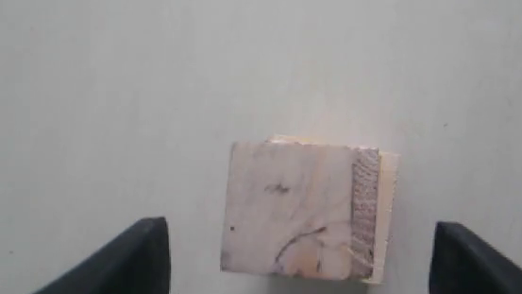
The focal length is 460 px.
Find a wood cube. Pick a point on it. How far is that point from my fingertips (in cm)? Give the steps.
Where the fingertips would meet: pixel (306, 254), depth ≈ 12.0 cm
Wood cube: pixel (309, 205), depth ≈ 13.5 cm
Ahead = object depth - fingertip depth = 13.5 - 12.0 = 1.5 cm
Right of the fingertips ≈ 0.1 cm
Down from the fingertips ≈ -1.0 cm
Straight-line distance = √(ahead² + right² + down²) = √(1.5² + 0.1² + (-1.0)²) = 1.8 cm
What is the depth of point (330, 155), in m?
0.14
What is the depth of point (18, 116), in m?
0.40
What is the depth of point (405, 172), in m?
0.36
